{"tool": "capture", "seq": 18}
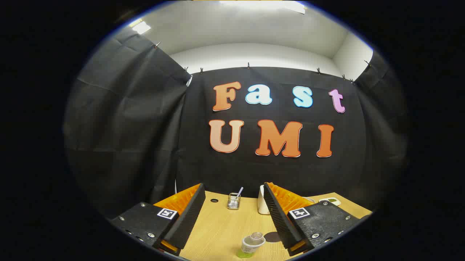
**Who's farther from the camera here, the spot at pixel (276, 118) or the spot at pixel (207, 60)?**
the spot at pixel (207, 60)

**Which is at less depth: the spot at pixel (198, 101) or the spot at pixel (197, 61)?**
the spot at pixel (198, 101)

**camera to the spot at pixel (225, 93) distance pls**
1.062 m

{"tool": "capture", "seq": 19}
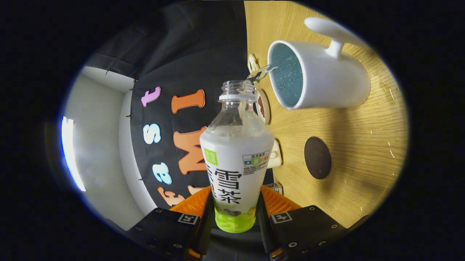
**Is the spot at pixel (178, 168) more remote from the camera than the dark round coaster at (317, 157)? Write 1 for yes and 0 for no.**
1

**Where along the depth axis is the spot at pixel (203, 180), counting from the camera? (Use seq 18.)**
0.947 m

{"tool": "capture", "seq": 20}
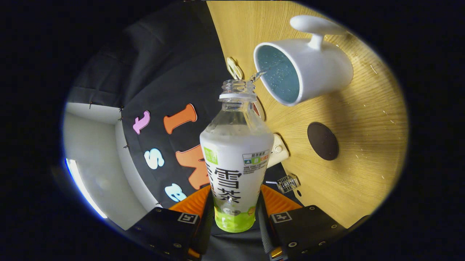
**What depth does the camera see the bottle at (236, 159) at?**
0.077 m

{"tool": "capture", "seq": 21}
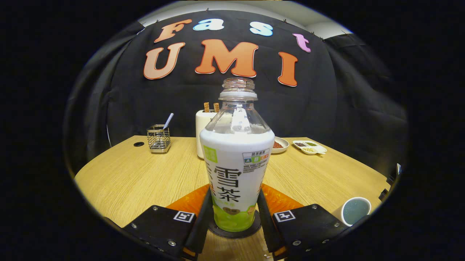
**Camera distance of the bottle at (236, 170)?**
0.080 m

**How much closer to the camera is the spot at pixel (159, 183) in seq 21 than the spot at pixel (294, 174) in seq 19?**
0.118 m

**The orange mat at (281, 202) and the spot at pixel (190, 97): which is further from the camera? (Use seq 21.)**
the spot at pixel (190, 97)

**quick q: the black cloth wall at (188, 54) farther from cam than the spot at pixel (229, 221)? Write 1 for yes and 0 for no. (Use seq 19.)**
1

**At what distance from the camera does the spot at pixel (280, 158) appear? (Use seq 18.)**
0.845 m

